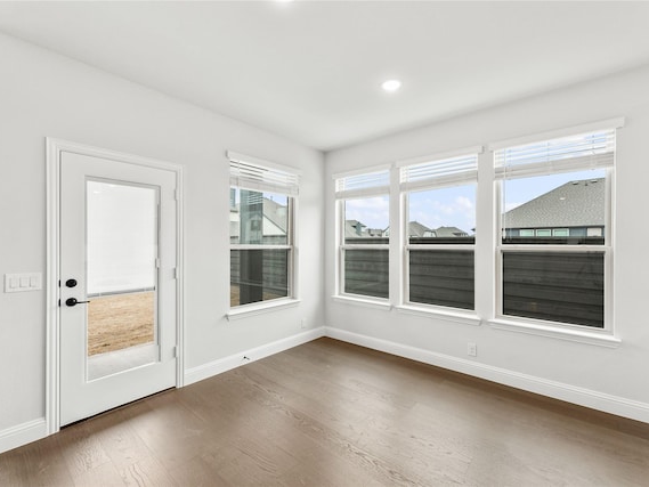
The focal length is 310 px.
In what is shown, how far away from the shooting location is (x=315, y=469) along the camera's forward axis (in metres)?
1.98

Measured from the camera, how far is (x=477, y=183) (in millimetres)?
3316

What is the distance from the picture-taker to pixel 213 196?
338cm

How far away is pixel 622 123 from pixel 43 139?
176 inches

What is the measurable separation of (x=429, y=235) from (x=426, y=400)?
1856 millimetres

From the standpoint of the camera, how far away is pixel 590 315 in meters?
2.78

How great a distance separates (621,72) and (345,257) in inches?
134

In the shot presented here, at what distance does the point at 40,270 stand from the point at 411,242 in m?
3.58

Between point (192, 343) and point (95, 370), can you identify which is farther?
point (192, 343)

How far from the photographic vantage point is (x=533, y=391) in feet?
9.58

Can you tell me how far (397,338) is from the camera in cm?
394

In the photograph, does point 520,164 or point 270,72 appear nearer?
point 270,72

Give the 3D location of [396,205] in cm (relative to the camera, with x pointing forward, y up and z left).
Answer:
(401, 48, -93)

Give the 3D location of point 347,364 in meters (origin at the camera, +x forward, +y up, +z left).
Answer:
(3.66, -1.41, -0.27)

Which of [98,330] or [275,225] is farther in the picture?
[275,225]

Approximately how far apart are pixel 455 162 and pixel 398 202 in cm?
82

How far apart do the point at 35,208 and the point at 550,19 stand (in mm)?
3677

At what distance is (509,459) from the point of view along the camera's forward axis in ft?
6.72

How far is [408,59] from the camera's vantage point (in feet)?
7.78

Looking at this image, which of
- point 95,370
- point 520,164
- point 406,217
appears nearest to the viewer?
point 95,370

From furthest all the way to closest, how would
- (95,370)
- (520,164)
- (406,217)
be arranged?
(406,217)
(520,164)
(95,370)

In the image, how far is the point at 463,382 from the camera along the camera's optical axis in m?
3.16

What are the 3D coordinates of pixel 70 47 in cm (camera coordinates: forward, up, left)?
(231, 142, 184)
